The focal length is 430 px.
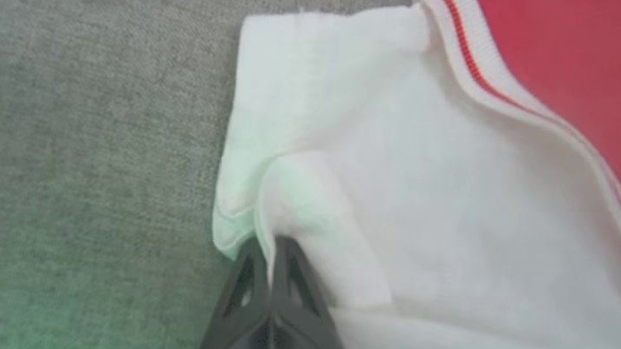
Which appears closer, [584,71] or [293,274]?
[293,274]

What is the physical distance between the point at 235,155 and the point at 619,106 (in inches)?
4.99

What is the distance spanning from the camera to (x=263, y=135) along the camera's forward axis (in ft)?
0.322

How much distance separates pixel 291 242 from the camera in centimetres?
9.2

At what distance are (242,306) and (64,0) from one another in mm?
78

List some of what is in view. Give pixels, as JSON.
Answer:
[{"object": "sleeve", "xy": [461, 269]}]

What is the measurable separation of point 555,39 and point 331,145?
0.292 ft

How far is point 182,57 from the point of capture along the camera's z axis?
0.326 feet

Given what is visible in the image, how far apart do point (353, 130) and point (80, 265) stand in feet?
0.226

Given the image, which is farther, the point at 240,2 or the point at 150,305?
the point at 240,2

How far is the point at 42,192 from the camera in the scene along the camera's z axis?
0.082m

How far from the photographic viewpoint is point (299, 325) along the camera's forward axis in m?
0.073

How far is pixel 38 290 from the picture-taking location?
78 millimetres

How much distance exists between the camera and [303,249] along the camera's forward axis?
0.303 ft

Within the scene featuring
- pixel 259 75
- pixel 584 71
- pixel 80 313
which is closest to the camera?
pixel 80 313

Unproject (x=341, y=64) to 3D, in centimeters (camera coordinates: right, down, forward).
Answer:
(0.7, -2.6, 10.6)

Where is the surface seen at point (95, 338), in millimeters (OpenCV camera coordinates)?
(-43, 33, 79)

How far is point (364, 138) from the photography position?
0.108 m
